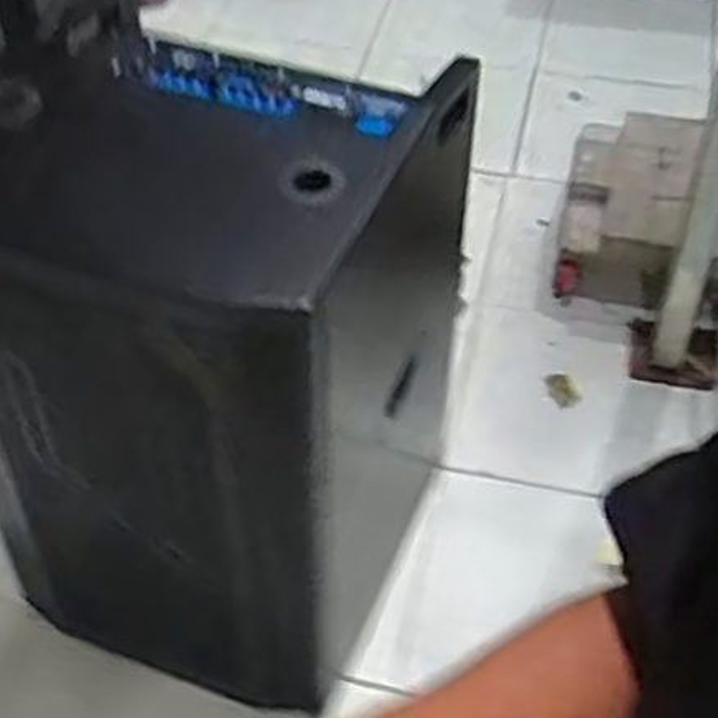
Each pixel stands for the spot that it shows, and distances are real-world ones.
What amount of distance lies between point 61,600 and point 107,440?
41.9 cm

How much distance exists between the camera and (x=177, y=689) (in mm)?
1533

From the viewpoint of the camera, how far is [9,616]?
1.595 m

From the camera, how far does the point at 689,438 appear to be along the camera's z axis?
186.3 cm

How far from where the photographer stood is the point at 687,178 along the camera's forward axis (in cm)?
211.7

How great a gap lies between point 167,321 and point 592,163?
1334 mm

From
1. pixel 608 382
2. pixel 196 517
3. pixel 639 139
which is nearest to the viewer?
pixel 196 517

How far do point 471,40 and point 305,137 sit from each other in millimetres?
1671

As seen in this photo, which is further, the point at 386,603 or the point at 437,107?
the point at 386,603

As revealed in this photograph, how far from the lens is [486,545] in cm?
164.2

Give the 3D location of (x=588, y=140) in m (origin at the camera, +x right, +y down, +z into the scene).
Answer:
(0.445, -0.422, 2.212)

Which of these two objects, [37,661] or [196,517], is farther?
[37,661]

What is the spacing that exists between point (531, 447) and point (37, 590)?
2.604 ft

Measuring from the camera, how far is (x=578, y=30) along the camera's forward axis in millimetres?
2825

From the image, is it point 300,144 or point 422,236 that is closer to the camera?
point 300,144

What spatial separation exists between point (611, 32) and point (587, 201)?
0.840 m

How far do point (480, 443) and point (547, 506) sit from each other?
18.5cm

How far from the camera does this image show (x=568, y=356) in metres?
1.995

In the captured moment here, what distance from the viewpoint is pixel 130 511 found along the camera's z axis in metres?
1.260

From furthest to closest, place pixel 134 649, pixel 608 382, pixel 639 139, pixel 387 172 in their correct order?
1. pixel 639 139
2. pixel 608 382
3. pixel 134 649
4. pixel 387 172

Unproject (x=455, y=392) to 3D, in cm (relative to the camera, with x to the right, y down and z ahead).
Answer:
(16.3, 5.7, 193.5)

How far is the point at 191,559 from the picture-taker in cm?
130.2

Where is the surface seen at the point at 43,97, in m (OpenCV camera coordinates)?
(-0.318, -0.263, 1.146)
